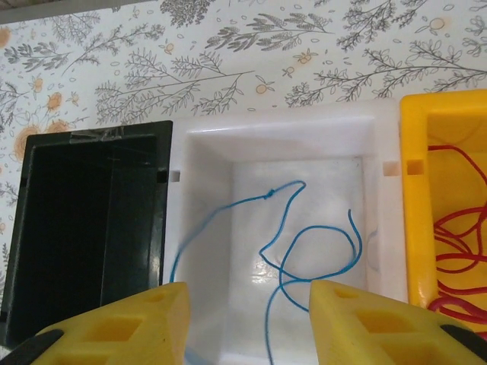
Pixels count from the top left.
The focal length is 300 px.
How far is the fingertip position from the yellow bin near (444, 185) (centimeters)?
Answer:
16.2 centimeters
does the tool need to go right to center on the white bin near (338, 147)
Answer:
yes
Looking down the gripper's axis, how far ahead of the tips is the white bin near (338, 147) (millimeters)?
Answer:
111 millimeters
